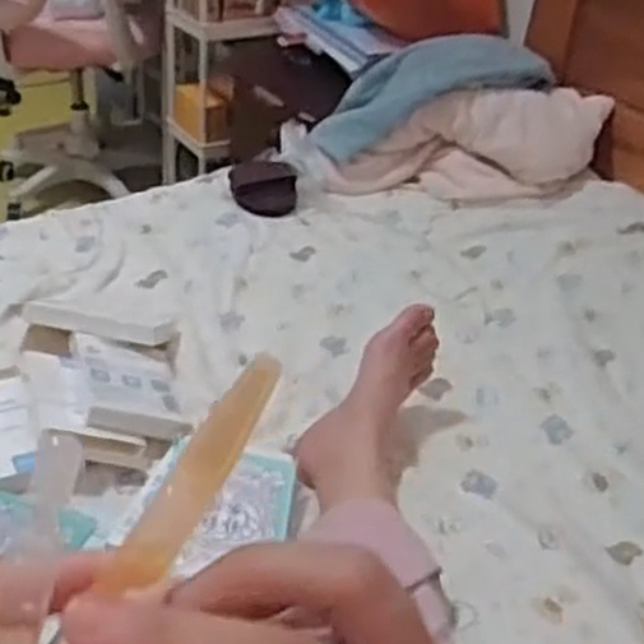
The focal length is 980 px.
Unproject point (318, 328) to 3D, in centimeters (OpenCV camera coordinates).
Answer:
(-0.7, 0.8, 121.1)

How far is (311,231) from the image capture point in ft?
4.65

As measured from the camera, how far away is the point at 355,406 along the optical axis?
977 mm

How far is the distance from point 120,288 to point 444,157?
1.851 ft

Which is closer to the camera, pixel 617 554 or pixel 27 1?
pixel 617 554

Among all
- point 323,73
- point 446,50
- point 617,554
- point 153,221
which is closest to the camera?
point 617,554

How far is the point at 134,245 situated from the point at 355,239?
0.31 m

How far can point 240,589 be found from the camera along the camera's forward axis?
203mm

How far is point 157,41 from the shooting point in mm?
2536

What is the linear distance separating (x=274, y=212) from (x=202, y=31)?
31.56 inches

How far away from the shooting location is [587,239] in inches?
55.90

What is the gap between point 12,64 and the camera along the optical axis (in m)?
2.27

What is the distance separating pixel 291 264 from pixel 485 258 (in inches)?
10.28

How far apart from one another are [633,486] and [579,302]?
361mm

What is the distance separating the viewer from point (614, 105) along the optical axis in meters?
1.62

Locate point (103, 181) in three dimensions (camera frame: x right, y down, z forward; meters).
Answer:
(-0.578, -0.373, 2.552)

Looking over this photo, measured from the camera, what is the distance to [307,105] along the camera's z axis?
6.514ft

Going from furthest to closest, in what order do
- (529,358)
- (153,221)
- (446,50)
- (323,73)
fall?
(323,73) → (446,50) → (153,221) → (529,358)

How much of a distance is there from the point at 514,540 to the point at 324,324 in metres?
0.42

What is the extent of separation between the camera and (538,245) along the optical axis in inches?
54.81

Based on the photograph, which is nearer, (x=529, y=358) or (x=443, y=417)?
(x=443, y=417)

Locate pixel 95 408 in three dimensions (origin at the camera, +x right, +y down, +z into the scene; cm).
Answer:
(-22.2, 8.5, 93.6)

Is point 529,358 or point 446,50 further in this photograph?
point 446,50
